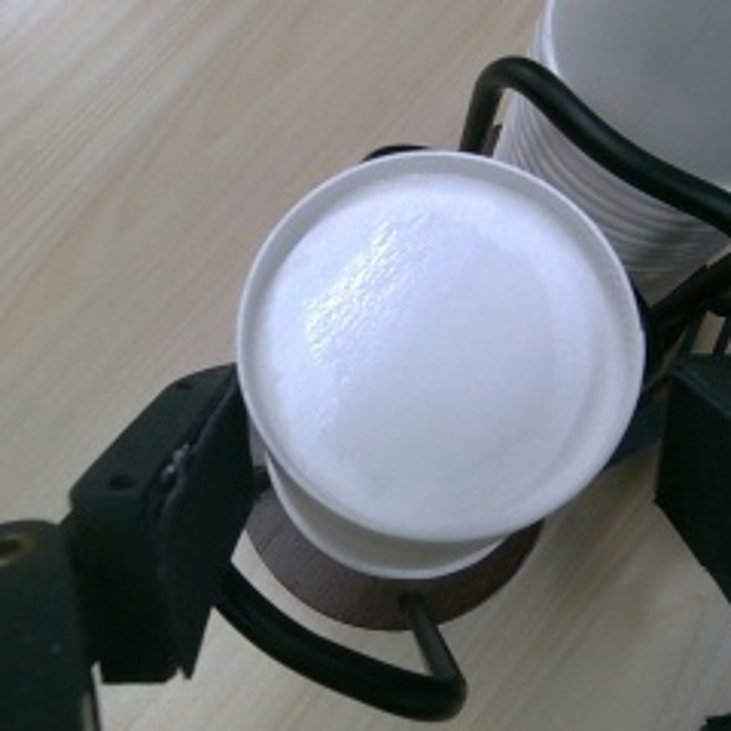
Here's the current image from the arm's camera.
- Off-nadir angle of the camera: 14 degrees
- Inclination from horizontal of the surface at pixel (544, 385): 4 degrees
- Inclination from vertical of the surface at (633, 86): 8 degrees
